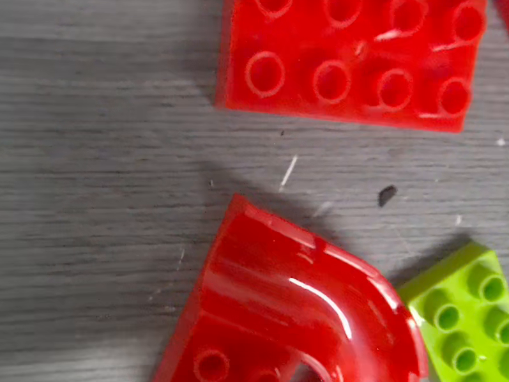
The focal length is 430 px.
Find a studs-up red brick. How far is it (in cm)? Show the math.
Position in the image: (340, 46)
Opposite edges: (223, 30), (475, 59)
Span in the image = √((475 − 223)² + (59 − 30)²) = 254 px
Actual span ≈ 6.5 cm
Depth = focal length × actual span / span in the image = 430 × 6.5 / 254 = 11.0 cm
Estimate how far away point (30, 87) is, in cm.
11.2
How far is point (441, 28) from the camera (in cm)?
10.5
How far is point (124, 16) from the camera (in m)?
0.112
